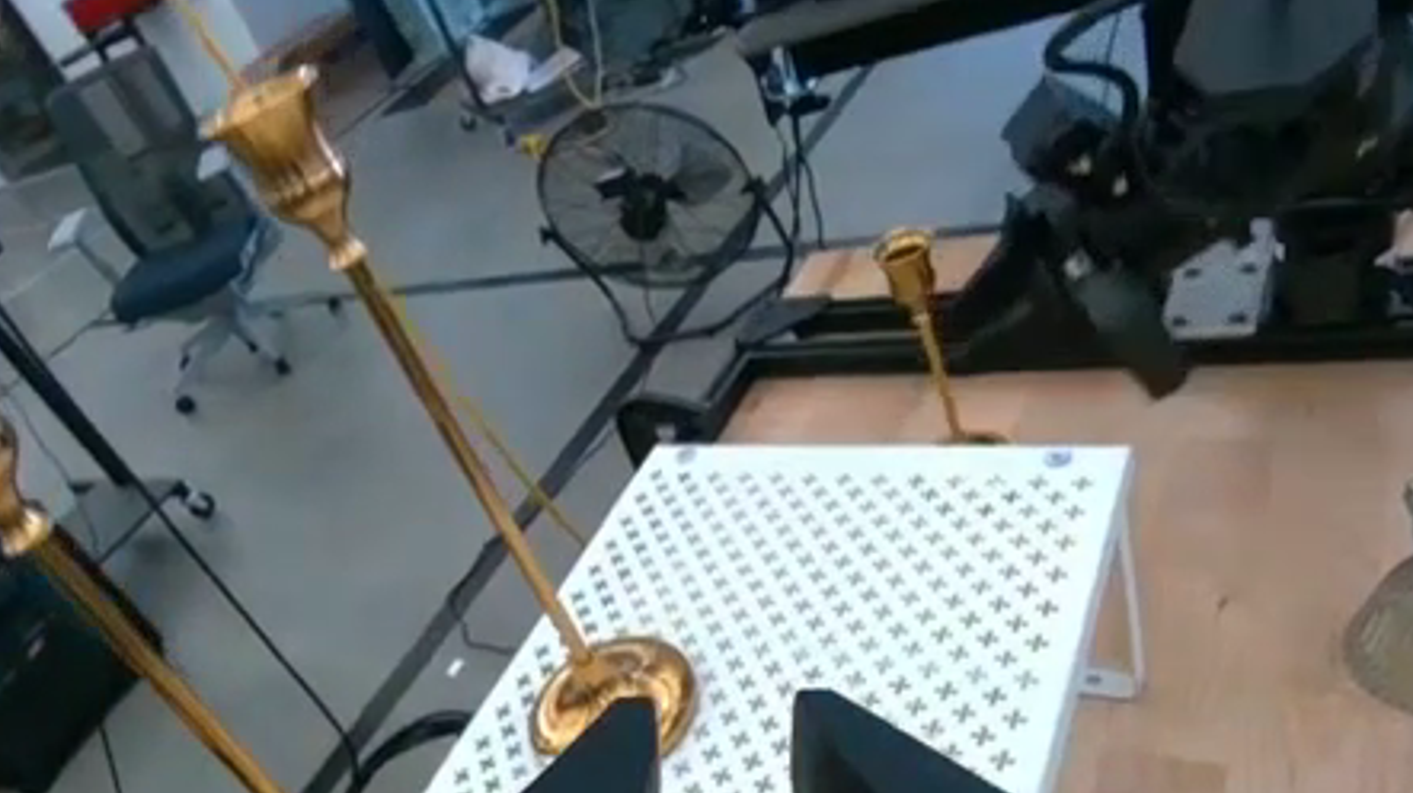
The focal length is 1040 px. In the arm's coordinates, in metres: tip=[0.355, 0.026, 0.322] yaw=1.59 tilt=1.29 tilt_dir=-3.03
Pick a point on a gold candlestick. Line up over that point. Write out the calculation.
Gold candlestick: pixel (266, 126)
Spot straight below the gripper: below the image
Gap right in the image ~ -0.084 m
Gap up in the image ~ 0.179 m
Image right, in the arm's axes = (cos(yaw), sin(yaw)) = (cos(1.59), sin(1.59)) = (-0.019, 1.000)
Image up, in the arm's axes = (-sin(yaw), cos(yaw)) = (-1.000, -0.019)
Move = gap right * image right + gap up * image up = -0.084 * (-0.019, 1.000) + 0.179 * (-1.000, -0.019) = (-0.177, -0.087) m
New position = tip + move = (0.355, 0.026) + (-0.177, -0.087) = (0.178, -0.061) m
Distance to move = sqrt((-0.177)**2 + (-0.087)**2) = 0.197 m
Lined up before moving (within 0.02 m)? 0.197 >= 0.02, so no
